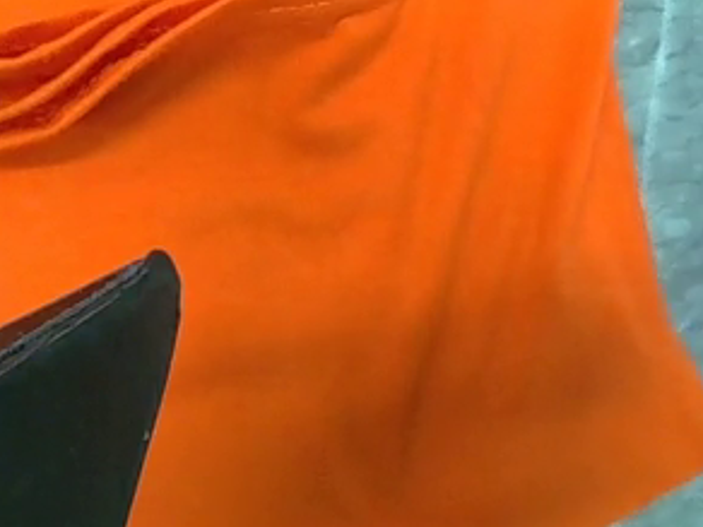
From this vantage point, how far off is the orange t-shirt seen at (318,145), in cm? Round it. Roughly 24 centimeters.
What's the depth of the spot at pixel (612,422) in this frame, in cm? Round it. Roughly 25 centimeters.
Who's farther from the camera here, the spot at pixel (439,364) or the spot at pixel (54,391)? The spot at pixel (439,364).
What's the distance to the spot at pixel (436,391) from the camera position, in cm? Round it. Roughly 25 centimeters.
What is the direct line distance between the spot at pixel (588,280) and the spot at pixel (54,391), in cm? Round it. Roughly 17 centimeters.
